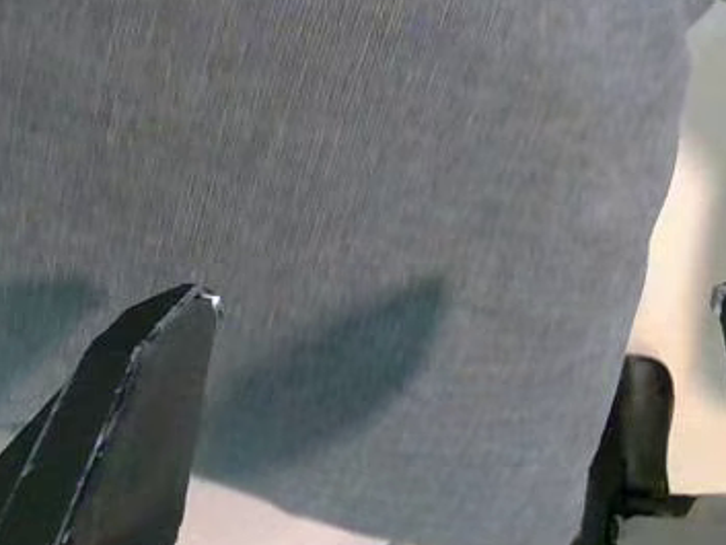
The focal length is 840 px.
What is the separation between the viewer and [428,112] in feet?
0.503

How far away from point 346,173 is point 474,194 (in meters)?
0.026

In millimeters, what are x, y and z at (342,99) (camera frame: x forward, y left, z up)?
(148, 4, 31)

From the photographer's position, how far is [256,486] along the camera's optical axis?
193 millimetres

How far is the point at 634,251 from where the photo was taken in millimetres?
188

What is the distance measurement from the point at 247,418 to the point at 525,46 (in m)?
0.094

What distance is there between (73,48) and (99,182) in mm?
23

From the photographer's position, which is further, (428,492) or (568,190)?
(428,492)

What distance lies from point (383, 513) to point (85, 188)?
106mm

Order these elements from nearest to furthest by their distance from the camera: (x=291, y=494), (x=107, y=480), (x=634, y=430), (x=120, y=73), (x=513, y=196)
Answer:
(x=107, y=480)
(x=120, y=73)
(x=513, y=196)
(x=291, y=494)
(x=634, y=430)

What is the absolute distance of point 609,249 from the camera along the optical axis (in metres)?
0.181

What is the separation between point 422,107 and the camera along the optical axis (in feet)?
0.501

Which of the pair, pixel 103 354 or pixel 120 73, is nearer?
pixel 103 354

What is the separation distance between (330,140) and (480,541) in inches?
4.85

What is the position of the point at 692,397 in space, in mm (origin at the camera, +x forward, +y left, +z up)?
(717, -284, -109)

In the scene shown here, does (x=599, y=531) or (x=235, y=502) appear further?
(x=599, y=531)

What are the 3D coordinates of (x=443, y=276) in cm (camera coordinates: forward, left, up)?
(16.6, -1.6, -0.1)

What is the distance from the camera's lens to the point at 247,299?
16.0 cm

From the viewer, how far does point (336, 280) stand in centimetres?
16.1

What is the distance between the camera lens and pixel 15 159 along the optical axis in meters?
0.143

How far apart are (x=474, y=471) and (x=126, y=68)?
120 millimetres

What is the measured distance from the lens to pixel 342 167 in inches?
5.96

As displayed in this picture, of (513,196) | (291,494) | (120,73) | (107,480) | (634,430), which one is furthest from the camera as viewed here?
(634,430)
